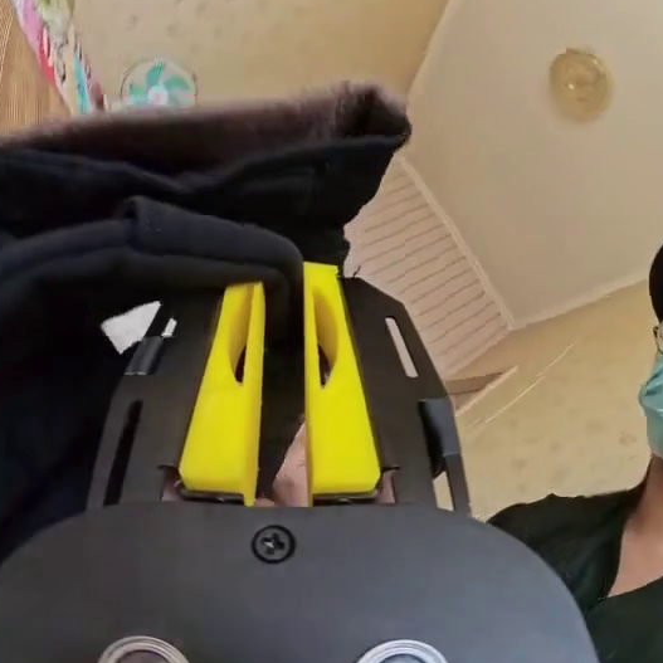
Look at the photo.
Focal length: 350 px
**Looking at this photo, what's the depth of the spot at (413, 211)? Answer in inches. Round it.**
roughly 130 in

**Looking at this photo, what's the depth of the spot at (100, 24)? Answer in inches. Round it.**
roughly 41 in

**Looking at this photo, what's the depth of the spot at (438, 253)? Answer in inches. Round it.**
roughly 129 in

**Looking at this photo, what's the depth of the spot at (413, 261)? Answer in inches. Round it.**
roughly 127 in

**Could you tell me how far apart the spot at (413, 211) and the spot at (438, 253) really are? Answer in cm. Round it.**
roughly 48 cm

